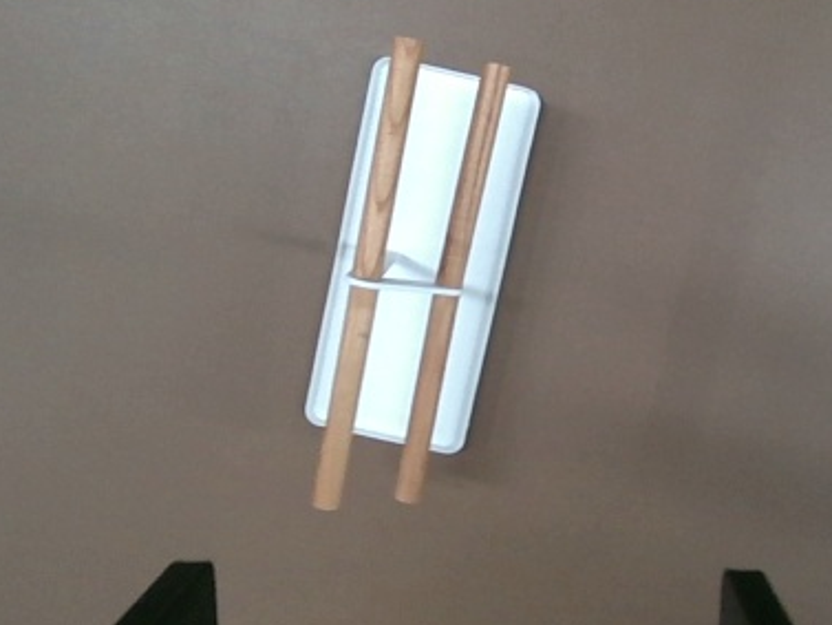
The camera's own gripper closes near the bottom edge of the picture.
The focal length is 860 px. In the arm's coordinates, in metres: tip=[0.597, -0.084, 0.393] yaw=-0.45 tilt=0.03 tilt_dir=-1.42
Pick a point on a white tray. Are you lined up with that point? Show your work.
White tray: pixel (444, 96)
Where the gripper would land: (497, 320)
Gap right in the image ~ -0.028 m
Gap up in the image ~ 0.142 m
Image right, in the arm's axes = (cos(yaw), sin(yaw)) = (cos(-0.45), sin(-0.45)) = (0.900, -0.435)
Image up, in the arm's axes = (-sin(yaw), cos(yaw)) = (0.435, 0.900)
Move = gap right * image right + gap up * image up = -0.028 * (0.900, -0.435) + 0.142 * (0.435, 0.900) = (0.037, 0.140) m
Target = tip + move = (0.597, -0.084) + (0.037, 0.140) = (0.634, 0.056) m
Distance to move = sqrt(0.037**2 + 0.140**2) = 0.145 m
Lined up (within 0.02 m)? 0.145 >= 0.02, so no
